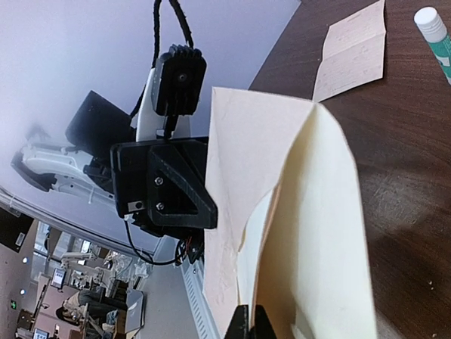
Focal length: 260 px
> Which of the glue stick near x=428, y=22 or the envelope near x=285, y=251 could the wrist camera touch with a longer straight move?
the glue stick
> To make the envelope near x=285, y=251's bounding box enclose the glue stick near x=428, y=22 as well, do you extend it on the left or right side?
right
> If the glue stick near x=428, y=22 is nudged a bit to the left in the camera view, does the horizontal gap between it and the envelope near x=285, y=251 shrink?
yes
